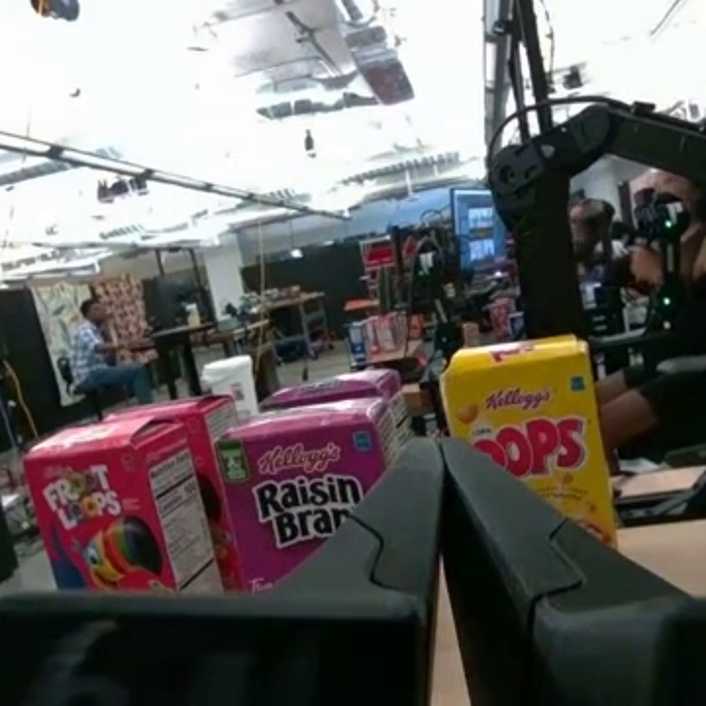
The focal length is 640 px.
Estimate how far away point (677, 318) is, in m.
1.765
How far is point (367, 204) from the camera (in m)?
5.326
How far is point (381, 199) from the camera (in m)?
5.307
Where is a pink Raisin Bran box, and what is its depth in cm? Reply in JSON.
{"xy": [306, 457], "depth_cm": 26.4}
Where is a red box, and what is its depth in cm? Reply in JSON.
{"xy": [110, 471], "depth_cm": 30.8}
